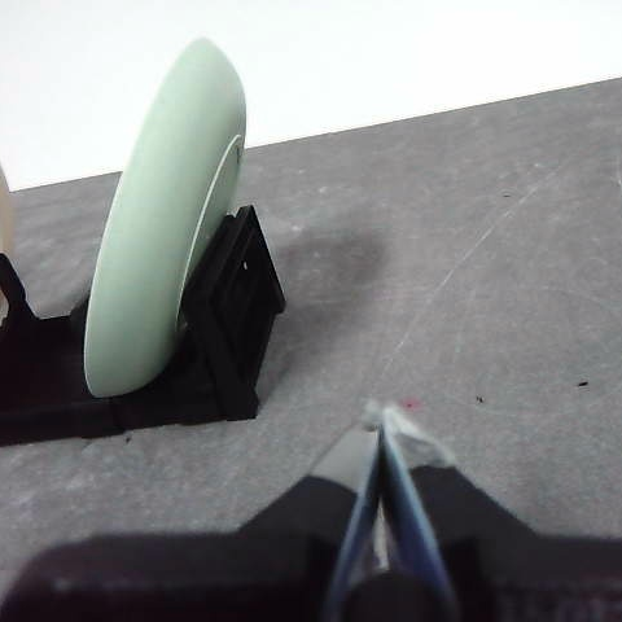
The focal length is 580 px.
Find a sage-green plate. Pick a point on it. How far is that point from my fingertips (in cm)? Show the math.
Where the fingertips would meet: at (381, 421), depth ≈ 13.4 cm
Sage-green plate: at (178, 184), depth ≈ 24.6 cm
Ahead = object depth - fingertip depth = 24.6 - 13.4 = 11.2 cm
Right of the fingertips ≈ -8.5 cm
Down from the fingertips ≈ -7.8 cm
Straight-line distance = √(ahead² + right² + down²) = √(11.2² + (-8.5)² + (-7.8)²) = 16.1 cm
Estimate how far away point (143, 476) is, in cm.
30.3
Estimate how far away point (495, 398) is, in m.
0.302
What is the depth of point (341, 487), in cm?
9.2
